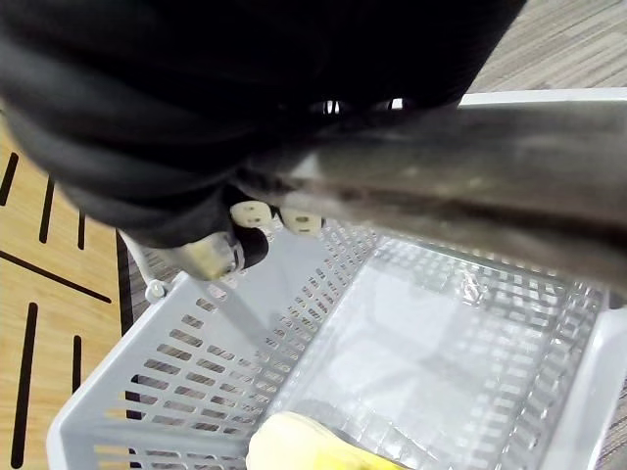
depth to point (x=48, y=42)	4.5 cm
depth to point (x=308, y=205)	7.3 cm
depth to point (x=135, y=175)	6.2 cm
depth to point (x=311, y=170)	6.5 cm
depth to point (x=162, y=172)	6.4 cm
depth to point (x=422, y=187)	5.3 cm
depth to point (x=95, y=182)	6.3 cm
point (x=311, y=170) ↔ point (x=95, y=182) distance	4.6 cm
